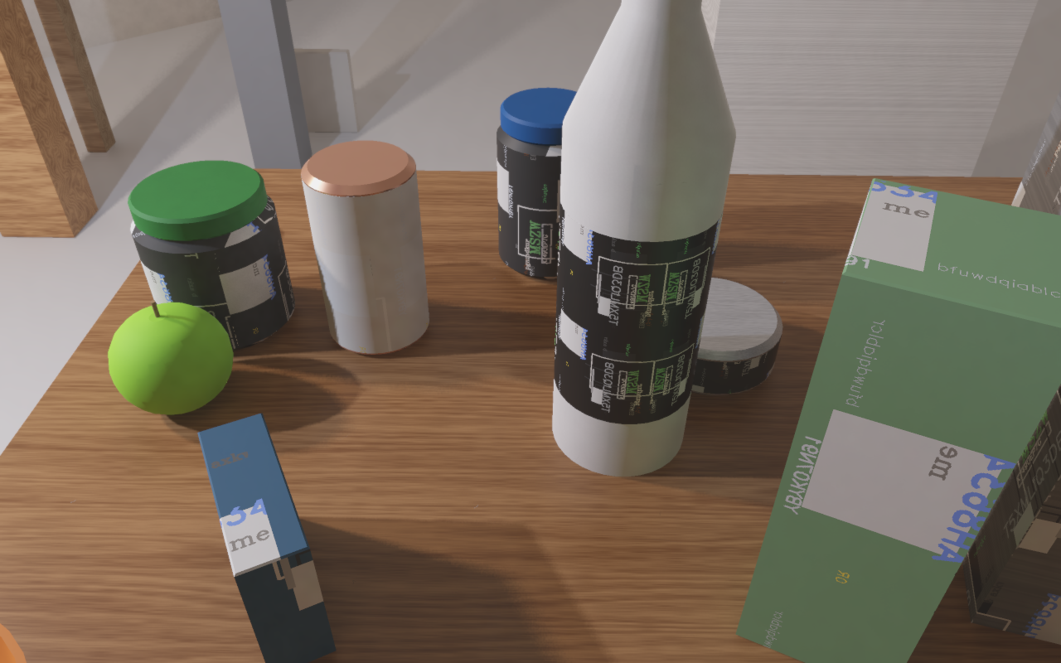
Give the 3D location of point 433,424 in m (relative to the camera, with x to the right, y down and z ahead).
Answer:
(-0.056, 0.054, 0.472)

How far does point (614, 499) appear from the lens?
429mm

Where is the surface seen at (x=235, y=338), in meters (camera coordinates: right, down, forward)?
(-0.187, 0.004, 0.512)

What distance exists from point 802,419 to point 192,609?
286 mm

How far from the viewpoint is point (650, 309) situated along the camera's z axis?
1.219 feet

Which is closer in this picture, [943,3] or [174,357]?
[174,357]

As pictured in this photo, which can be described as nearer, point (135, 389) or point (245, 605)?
point (245, 605)

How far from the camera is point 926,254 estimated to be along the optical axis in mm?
253

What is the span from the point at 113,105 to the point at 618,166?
116.73 inches

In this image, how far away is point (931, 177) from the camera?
0.722 metres

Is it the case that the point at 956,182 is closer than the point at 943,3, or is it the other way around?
the point at 956,182

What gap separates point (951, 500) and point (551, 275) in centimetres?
34.8

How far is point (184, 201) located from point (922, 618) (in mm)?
434

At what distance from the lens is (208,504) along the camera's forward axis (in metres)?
0.424

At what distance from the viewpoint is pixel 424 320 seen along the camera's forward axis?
52.9cm

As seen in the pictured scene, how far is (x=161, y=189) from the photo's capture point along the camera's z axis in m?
0.488

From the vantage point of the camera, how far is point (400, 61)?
124.31 inches
